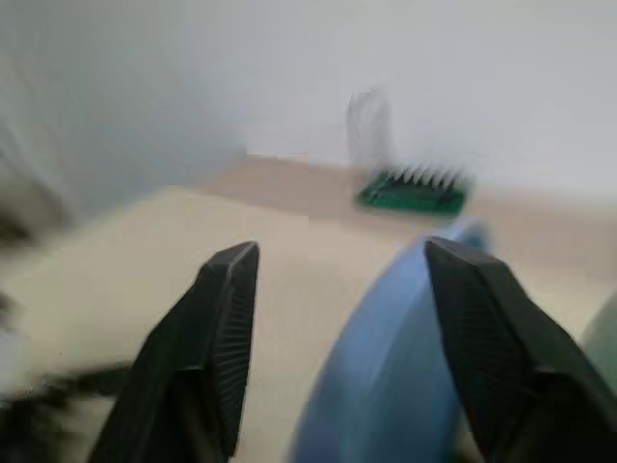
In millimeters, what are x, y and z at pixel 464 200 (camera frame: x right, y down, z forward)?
(227, -44, 540)

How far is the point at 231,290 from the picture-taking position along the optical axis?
0.072m

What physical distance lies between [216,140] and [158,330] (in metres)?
0.886

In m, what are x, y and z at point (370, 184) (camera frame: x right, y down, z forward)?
(0.107, -0.075, 0.611)

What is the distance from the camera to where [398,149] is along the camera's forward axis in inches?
25.62

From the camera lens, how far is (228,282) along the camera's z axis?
73 millimetres

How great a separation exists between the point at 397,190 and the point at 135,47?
2.377 feet

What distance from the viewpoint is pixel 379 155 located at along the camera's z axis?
0.656 meters

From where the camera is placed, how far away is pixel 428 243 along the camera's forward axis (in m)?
0.100

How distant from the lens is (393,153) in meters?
0.658

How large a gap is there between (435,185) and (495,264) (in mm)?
529

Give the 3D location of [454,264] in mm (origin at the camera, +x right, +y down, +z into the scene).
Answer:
(32, 7, 82)

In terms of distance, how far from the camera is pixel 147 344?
6.3 centimetres

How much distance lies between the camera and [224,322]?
0.218 ft

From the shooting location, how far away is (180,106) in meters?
0.908
